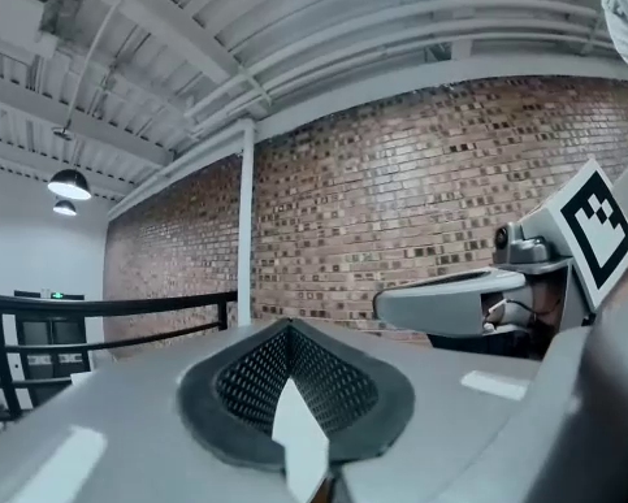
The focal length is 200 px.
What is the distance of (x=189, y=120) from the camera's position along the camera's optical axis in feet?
5.169

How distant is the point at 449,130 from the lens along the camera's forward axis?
1.066m

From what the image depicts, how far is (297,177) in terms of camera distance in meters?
1.500

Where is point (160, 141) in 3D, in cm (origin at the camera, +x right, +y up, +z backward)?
(-223.8, 158.8, -208.2)

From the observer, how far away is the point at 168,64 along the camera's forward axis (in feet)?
3.355

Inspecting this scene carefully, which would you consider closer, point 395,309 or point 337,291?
point 395,309

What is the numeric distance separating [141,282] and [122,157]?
7.283ft

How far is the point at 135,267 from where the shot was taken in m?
2.652

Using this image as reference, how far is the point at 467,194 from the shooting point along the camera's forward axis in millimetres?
1034

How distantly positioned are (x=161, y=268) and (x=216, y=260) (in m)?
1.207

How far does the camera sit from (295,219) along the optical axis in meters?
1.480

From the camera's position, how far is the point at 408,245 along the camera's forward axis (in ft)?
3.833

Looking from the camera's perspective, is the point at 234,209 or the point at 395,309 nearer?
the point at 395,309

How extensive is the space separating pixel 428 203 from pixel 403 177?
232 mm

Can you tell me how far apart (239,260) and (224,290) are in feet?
1.601

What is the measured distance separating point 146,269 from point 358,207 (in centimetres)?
318.8

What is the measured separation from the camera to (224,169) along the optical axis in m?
1.865

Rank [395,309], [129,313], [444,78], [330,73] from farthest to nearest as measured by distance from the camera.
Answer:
[330,73]
[444,78]
[129,313]
[395,309]

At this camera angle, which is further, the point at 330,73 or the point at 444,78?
the point at 330,73

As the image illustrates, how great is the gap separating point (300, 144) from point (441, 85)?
4.070ft

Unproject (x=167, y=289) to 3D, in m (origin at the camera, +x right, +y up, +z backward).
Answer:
(-1.875, -0.544, -2.141)

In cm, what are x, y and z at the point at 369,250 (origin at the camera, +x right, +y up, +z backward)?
(35.9, 0.5, -125.7)

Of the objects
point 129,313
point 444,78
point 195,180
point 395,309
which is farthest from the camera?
point 195,180
